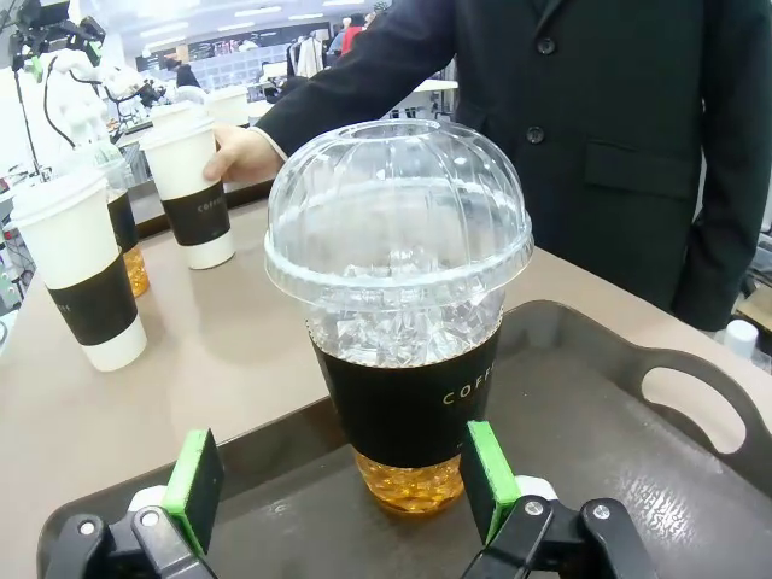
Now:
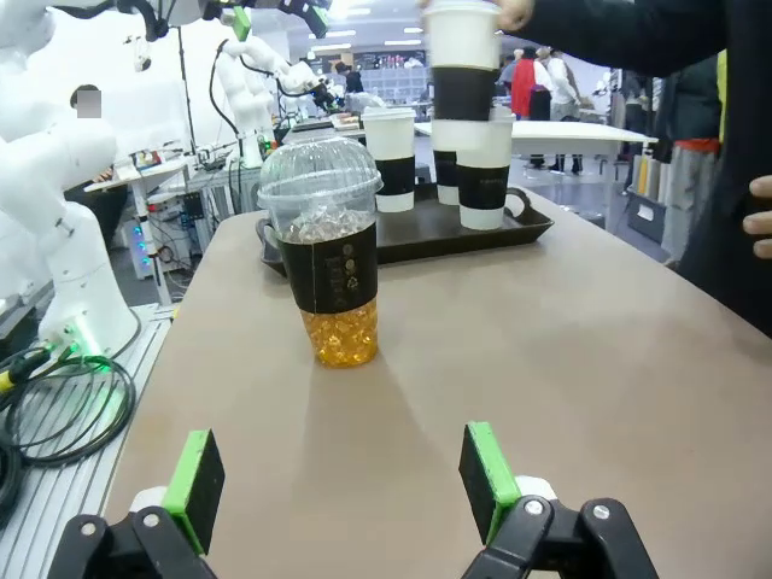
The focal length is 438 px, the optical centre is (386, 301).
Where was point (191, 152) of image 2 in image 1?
[35, 173]
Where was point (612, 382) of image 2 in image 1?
hidden
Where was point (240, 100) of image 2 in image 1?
[74, 113]
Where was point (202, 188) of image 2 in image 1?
hidden
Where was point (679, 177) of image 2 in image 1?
hidden
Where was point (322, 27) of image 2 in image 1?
[96, 57]
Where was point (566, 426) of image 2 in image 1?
[263, 304]
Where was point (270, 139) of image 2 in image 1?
[108, 146]
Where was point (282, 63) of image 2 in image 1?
[110, 70]
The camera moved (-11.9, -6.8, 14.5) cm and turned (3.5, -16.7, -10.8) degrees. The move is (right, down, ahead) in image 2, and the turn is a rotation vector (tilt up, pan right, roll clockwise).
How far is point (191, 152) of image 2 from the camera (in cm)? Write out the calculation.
In image 1: (35, 173)
Lens distortion: too large to triangulate
Estimated depth: about 226.0 cm
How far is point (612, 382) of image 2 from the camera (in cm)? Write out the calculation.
In image 1: hidden, so can't triangulate
Estimated depth: about 30.5 cm
